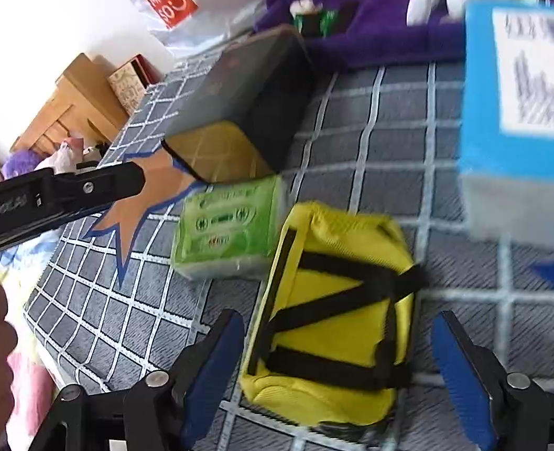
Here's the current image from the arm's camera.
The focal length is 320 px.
the spot at pixel <413, 230> further than 200 mm from cam No
Which is nearer to us in this shot, the spot at pixel <233, 59> or the spot at pixel <235, 28>? The spot at pixel <233, 59>
Is the blue tissue pack seen at <551, 109> out past 42 mm from the camera? Yes
Please determine whether the spot at pixel <535, 282> is closer to the camera than the spot at pixel <163, 365>. Yes
Which object, the spot at pixel <352, 156> or the spot at pixel <329, 327>, has more distance to the camera? The spot at pixel <352, 156>
distance from the spot at pixel <535, 282> to the blue tissue pack seen at <551, 109>? No need to be exact. Approx. 77 mm
